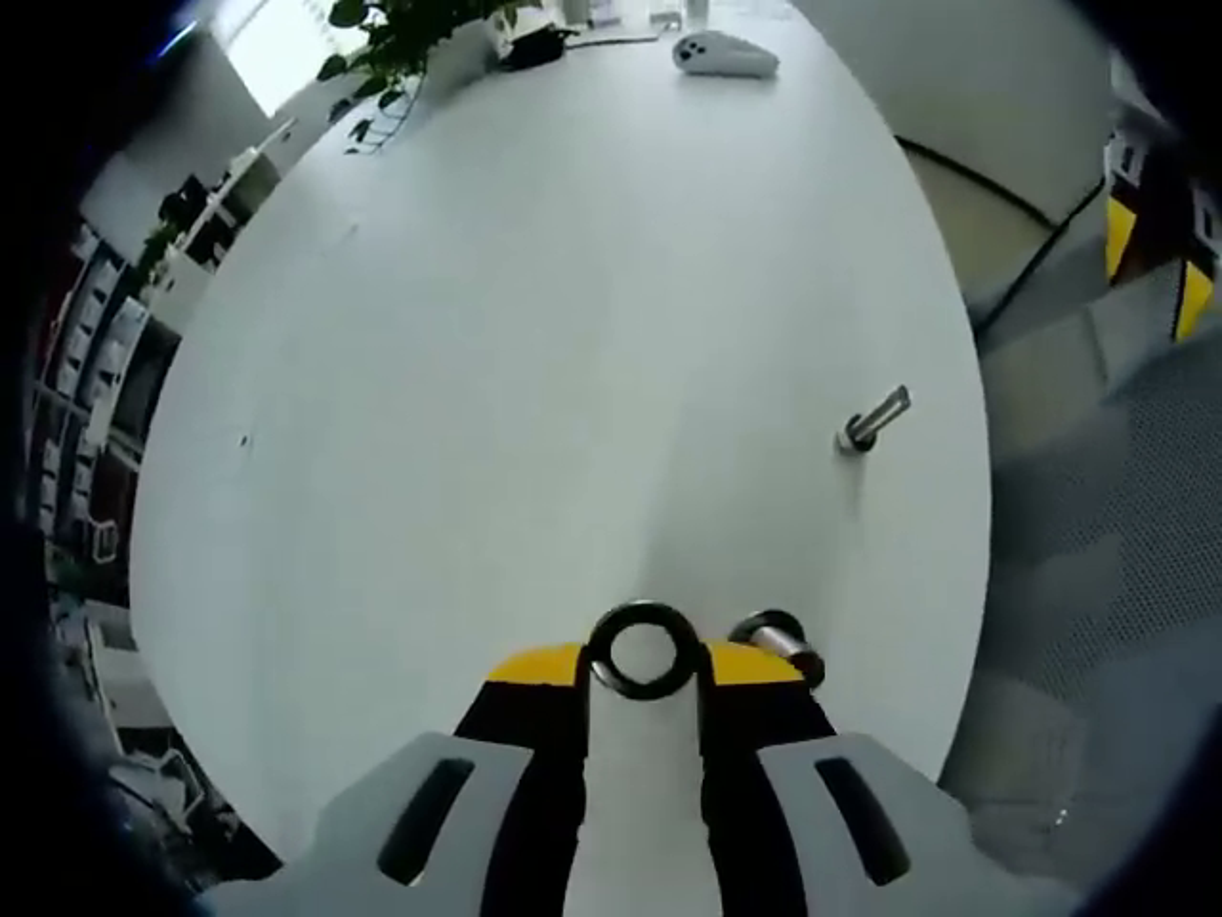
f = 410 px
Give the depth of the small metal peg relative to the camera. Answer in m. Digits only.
0.18
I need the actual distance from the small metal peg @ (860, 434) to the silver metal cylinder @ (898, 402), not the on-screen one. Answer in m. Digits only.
0.04
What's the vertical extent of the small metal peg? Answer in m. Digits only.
0.06
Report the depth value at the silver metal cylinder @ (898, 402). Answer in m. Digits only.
0.14
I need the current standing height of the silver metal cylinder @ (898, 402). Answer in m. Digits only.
0.07
